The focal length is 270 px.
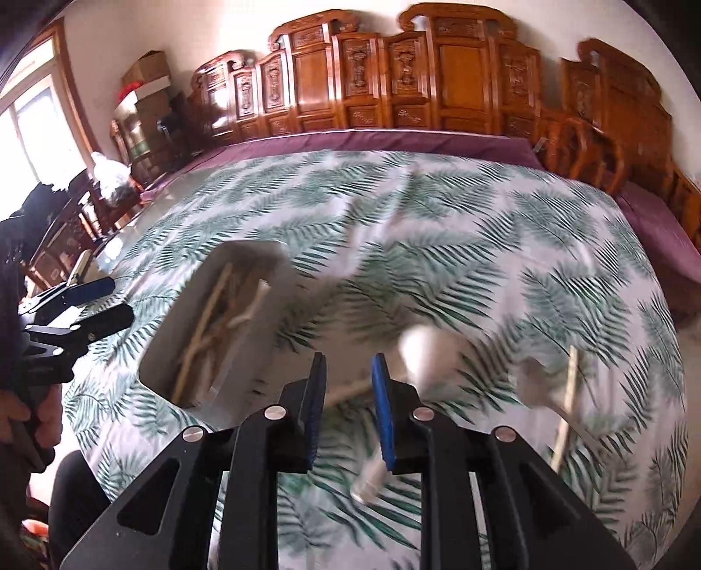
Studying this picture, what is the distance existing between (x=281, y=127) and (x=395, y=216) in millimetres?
1244

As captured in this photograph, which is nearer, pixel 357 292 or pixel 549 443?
pixel 549 443

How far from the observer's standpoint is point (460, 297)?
10.76 inches

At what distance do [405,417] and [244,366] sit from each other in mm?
189

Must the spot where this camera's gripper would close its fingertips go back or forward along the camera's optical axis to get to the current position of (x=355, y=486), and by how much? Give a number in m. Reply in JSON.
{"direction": "forward", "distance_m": 0.045}

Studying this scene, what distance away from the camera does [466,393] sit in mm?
209

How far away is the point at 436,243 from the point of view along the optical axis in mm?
333

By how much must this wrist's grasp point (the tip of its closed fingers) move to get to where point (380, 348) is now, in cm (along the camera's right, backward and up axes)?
(2.9, -12.3, -1.3)

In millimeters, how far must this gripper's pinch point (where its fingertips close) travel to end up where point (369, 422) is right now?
107

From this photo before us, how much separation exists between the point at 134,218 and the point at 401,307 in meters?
0.904

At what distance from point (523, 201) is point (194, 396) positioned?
555mm

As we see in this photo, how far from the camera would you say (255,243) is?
31.2 cm

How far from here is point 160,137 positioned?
126.0cm

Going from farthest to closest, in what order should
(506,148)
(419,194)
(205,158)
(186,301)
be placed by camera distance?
1. (205,158)
2. (506,148)
3. (419,194)
4. (186,301)

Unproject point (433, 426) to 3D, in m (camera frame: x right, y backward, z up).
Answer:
(0.025, -0.070, -0.038)

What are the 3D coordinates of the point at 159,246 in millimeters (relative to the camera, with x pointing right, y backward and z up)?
(-412, -477, 108)

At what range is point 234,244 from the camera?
0.322 m

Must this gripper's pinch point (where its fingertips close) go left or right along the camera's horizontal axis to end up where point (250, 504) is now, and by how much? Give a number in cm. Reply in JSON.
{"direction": "left", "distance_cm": 2.3}

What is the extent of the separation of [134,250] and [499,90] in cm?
137.3

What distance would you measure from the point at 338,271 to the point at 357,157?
36.5cm

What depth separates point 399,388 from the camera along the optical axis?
0.093 meters

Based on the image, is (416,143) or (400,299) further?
(416,143)

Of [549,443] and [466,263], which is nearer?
[549,443]

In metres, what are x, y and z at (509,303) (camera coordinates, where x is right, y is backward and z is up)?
(0.175, -0.256, -0.008)

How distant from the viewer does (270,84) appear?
1.085 meters

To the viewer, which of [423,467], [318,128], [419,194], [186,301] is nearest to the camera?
[423,467]

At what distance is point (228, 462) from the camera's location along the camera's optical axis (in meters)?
0.062
